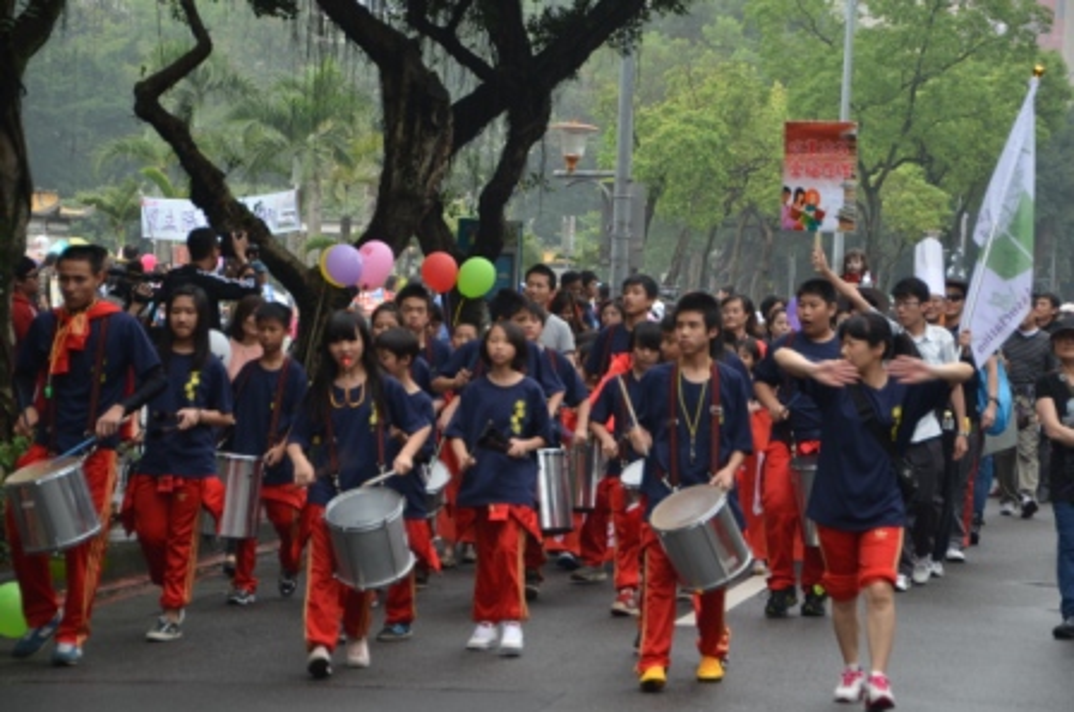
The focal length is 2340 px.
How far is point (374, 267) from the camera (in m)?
16.891
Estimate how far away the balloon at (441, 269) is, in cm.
1818.8
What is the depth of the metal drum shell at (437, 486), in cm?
1258.2
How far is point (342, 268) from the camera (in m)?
16.609
